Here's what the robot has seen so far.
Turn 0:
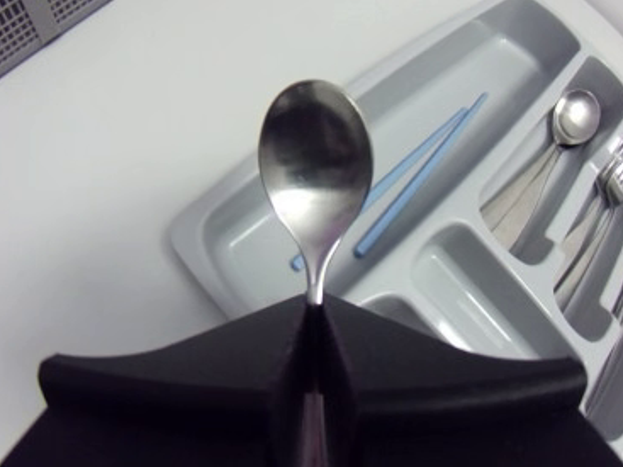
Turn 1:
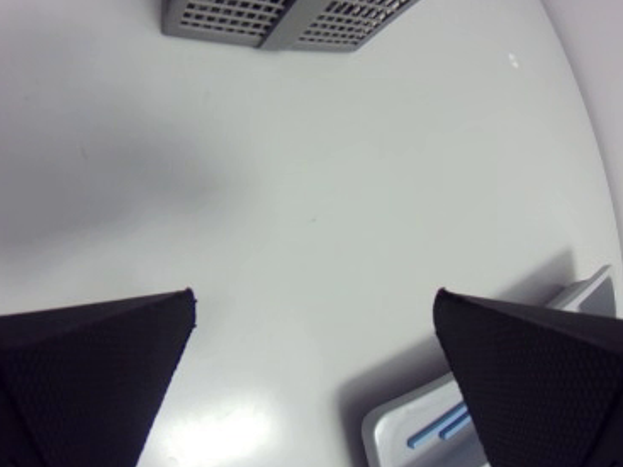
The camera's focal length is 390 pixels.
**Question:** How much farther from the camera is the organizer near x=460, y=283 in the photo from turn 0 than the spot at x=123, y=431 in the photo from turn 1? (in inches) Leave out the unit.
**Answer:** 5.6

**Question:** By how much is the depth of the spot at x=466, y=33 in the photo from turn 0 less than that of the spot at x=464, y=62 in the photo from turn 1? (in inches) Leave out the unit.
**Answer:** 3.9

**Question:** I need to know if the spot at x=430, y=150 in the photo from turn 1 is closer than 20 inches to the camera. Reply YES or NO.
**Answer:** YES

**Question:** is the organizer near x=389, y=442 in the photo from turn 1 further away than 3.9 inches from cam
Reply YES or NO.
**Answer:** YES

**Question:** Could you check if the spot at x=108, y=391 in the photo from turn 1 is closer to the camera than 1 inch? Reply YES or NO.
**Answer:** NO

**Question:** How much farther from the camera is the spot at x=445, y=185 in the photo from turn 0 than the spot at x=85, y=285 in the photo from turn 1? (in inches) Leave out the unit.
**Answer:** 3.0

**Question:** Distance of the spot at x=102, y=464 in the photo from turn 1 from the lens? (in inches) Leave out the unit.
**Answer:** 2.3

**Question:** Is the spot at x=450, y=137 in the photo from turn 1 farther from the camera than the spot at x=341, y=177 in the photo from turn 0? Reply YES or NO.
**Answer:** YES

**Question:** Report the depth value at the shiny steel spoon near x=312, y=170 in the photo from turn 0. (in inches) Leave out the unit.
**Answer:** 3.8

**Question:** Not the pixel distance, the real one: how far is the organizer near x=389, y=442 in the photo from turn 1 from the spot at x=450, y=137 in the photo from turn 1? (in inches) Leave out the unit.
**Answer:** 9.7

